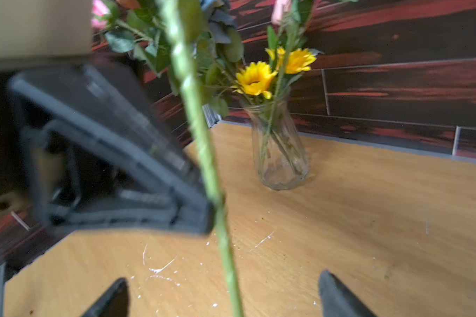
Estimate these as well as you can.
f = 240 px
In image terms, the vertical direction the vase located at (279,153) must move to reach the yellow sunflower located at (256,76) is up.
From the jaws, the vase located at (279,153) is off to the right as seen in the photo.
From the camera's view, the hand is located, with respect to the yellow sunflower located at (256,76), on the left.
